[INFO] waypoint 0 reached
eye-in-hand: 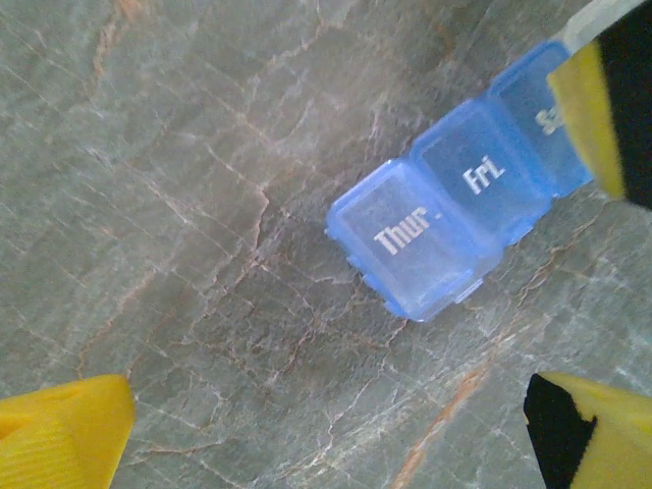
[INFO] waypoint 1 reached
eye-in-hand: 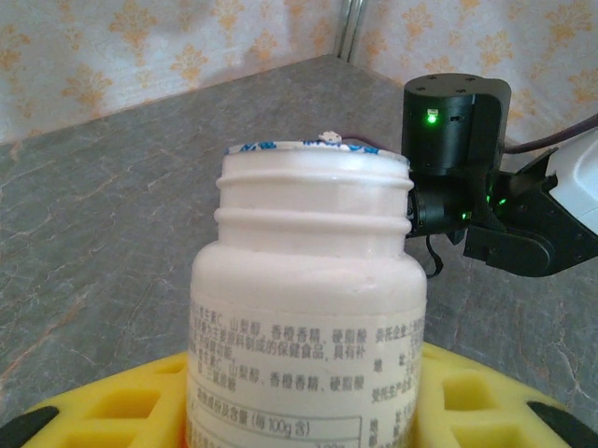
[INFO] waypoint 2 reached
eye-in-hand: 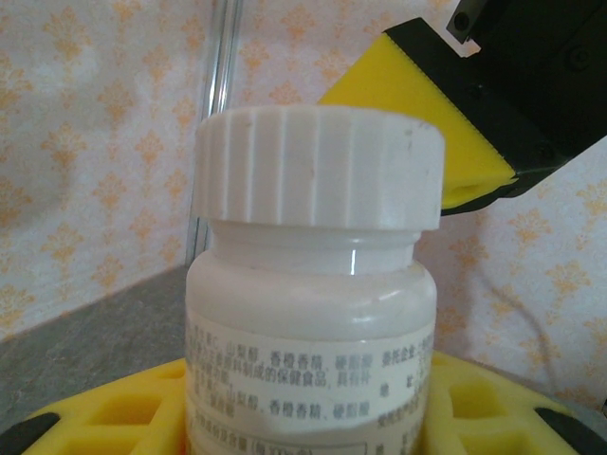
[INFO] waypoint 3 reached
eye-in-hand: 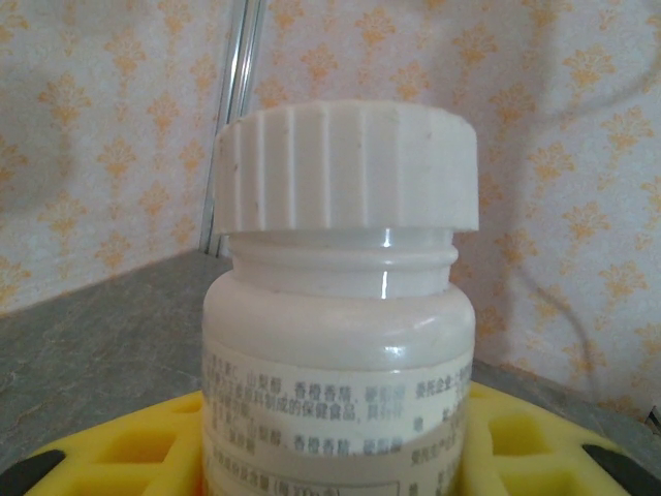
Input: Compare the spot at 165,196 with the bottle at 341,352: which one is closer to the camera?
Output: bottle at 341,352
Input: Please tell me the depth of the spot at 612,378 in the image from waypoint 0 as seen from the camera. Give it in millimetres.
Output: 144
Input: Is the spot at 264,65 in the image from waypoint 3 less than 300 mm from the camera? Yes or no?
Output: No
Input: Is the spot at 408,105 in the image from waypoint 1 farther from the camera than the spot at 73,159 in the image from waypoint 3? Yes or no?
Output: No
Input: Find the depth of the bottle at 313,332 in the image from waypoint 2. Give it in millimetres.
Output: 55
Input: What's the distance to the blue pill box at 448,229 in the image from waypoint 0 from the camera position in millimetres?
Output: 112
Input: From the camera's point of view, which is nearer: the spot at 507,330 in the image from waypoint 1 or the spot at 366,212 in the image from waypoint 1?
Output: spot at 366,212 in the image from waypoint 1
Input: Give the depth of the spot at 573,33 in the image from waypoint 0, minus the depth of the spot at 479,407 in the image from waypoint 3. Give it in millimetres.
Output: 49
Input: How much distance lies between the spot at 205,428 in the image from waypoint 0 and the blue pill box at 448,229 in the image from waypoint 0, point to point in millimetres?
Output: 99
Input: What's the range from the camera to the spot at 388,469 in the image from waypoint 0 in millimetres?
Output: 137
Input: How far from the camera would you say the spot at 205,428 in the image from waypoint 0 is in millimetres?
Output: 130
